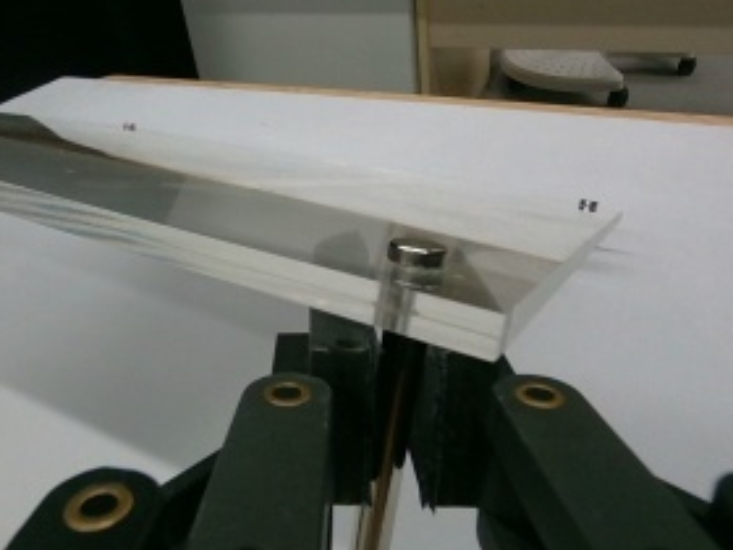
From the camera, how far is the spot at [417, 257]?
8.6 centimeters
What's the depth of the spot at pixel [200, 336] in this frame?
26.3 centimeters
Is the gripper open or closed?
Nearly closed
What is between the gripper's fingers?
A thin rod or pin
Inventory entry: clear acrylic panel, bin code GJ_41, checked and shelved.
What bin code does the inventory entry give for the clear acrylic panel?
The bin code for the clear acrylic panel is GJ_41.
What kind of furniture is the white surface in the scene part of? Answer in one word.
Table
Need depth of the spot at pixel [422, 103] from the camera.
44.9 centimeters
